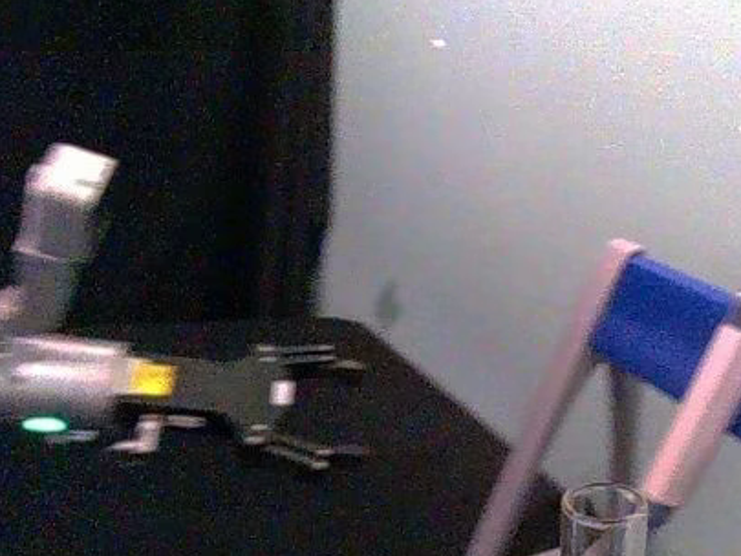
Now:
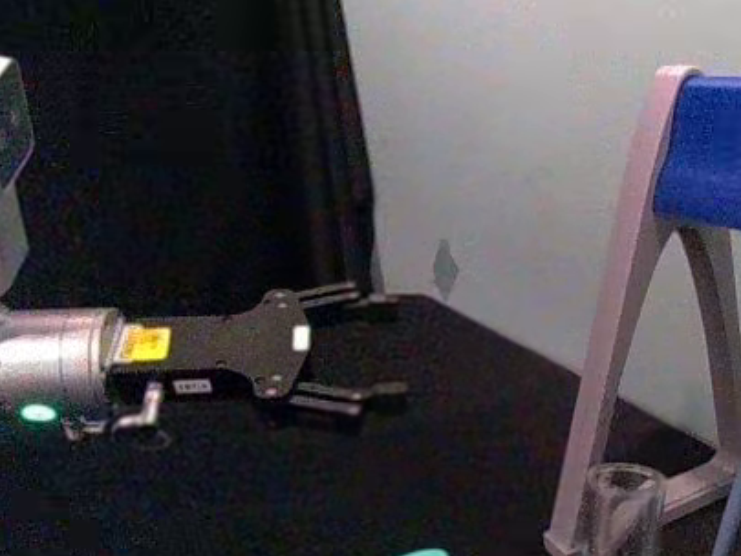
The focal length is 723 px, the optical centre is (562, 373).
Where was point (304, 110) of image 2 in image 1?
[279, 132]
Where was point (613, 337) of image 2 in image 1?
[540, 437]
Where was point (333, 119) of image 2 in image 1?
[305, 145]
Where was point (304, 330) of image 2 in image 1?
[284, 385]
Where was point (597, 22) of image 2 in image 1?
[567, 152]
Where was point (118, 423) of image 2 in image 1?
[113, 445]
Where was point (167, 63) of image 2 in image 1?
[156, 65]
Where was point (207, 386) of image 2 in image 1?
[197, 424]
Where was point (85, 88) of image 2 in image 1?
[70, 74]
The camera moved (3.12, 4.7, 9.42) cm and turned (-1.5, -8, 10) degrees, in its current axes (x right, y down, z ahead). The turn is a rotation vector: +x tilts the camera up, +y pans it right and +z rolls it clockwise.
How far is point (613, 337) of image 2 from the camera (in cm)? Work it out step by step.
Same point in image 1: (540, 437)
Lens distortion: small
With the camera's turn undone = (540, 437) rotated by (1.5, 8, -10) degrees = (651, 412)
Parallax in y = 412 - 337 = 75 px
Pixels from centre = 412 - 373 = 39 px
Depth = (focal length · move down - pixels from centre · move ahead) / parallax = (723 · 4.7 - 39 · 9.42) / 75 = (3398.1 - 367.38) / 75 = 3030.72 / 75 = 40.4 cm
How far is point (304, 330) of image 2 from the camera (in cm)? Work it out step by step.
Same point in image 1: (284, 385)
Lens distortion: small
With the camera's turn undone = (284, 385) rotated by (1.5, 8, -10) degrees = (399, 404)
Parallax in x = 399 - 304 = 95 px
Pixels from centre = 399 - 562 = -163 px
Depth = (focal length · move right - pixels from centre · move ahead) / parallax = (723 · 3.12 - (-163) · 9.42) / 95 = (2255.76 - (-1535.46)) / 95 = 3791.22 / 95 = 39.9 cm
